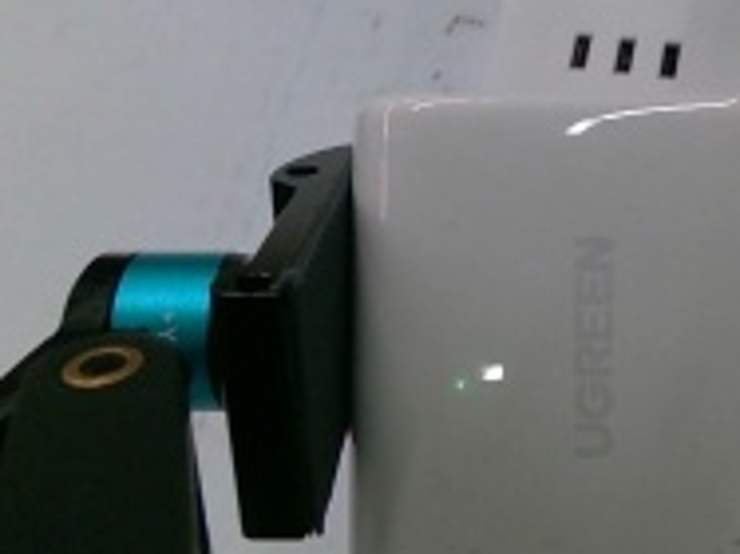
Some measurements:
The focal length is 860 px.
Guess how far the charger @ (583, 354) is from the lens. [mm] Roughly 86 mm.
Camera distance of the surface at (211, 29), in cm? Looks like 34.8 cm.
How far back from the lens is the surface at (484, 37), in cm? About 30.7 cm.
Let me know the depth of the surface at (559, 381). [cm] Estimated at 8.6 cm.
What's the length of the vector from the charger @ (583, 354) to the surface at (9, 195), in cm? 31.3 cm or so.
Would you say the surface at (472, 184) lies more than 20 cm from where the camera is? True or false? False
